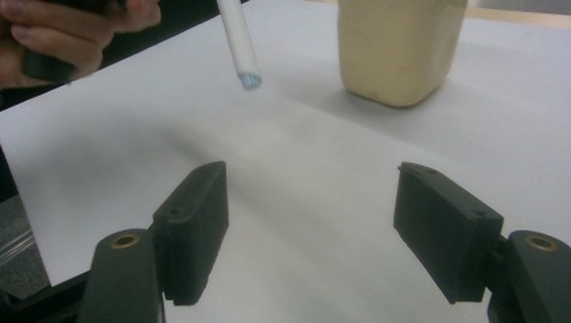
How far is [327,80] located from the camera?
0.318 meters

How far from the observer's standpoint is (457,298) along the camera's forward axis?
0.242 ft

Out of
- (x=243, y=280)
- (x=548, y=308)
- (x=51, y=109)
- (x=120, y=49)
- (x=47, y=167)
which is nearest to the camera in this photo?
(x=548, y=308)

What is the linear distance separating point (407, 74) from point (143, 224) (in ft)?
0.758

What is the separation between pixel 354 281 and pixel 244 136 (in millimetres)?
160

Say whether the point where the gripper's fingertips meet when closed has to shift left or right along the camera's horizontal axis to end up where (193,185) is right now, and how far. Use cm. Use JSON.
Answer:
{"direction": "left", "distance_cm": 3.5}

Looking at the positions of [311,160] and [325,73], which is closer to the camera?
[311,160]

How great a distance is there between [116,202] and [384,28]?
0.814 feet

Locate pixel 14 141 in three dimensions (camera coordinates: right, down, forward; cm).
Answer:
(-30.8, -2.2, 33.1)

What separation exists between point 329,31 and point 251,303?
0.372 m

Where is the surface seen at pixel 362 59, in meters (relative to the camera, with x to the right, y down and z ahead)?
(0.066, -0.086, 0.247)

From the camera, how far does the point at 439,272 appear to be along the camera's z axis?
79 millimetres

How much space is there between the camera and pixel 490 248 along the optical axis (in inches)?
2.72

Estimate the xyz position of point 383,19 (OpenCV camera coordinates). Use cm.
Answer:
(7.2, -10.4, 21.2)

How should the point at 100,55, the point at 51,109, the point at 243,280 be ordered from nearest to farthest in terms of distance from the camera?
the point at 243,280 → the point at 100,55 → the point at 51,109

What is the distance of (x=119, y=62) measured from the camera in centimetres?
45.7

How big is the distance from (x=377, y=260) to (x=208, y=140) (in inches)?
7.16

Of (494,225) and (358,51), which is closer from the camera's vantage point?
(494,225)

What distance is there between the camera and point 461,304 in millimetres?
143

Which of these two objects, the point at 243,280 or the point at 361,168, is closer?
the point at 243,280

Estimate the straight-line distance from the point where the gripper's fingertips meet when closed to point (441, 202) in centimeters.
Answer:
4.8

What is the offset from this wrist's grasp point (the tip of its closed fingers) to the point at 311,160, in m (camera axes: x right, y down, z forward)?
(0.012, -0.007, 0.120)

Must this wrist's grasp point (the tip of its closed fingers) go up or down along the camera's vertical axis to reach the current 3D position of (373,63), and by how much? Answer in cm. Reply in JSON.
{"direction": "up", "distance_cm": 8.7}

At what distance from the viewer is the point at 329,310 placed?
15.2 cm

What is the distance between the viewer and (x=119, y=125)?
0.318m

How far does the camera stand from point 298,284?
0.164 m
